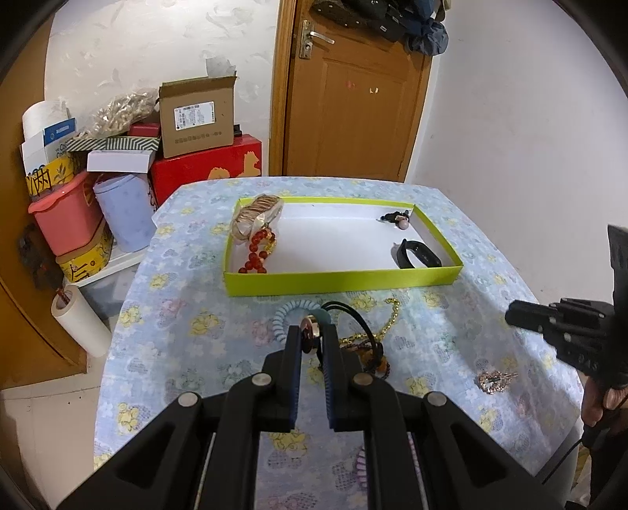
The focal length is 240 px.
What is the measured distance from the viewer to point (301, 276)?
0.748ft

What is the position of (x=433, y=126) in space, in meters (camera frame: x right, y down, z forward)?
(0.764, -0.889, 1.176)

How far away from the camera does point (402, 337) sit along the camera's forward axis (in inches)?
8.63

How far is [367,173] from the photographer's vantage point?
50.28 inches

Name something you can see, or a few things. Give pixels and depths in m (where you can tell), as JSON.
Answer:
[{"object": "black cord", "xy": [355, 314]}, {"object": "round pendant", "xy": [310, 334], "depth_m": 0.116}, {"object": "black wristband", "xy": [416, 253], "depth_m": 0.312}, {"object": "green tray", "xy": [342, 281], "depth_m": 0.241}]

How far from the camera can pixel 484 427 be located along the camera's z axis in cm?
14.4

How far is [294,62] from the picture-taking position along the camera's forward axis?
68.6 cm

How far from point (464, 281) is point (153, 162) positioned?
0.864 meters

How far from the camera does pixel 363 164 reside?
1.215m

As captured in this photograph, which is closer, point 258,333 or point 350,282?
point 258,333

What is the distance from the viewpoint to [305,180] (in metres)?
0.462

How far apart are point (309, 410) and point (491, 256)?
1.303 feet

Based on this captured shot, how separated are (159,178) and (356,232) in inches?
26.64

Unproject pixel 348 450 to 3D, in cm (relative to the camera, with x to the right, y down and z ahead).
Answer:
(2.8, 13.4, 14.1)

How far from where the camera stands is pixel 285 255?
29.0 centimetres

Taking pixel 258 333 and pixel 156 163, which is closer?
pixel 258 333

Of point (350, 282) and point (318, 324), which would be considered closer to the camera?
point (318, 324)
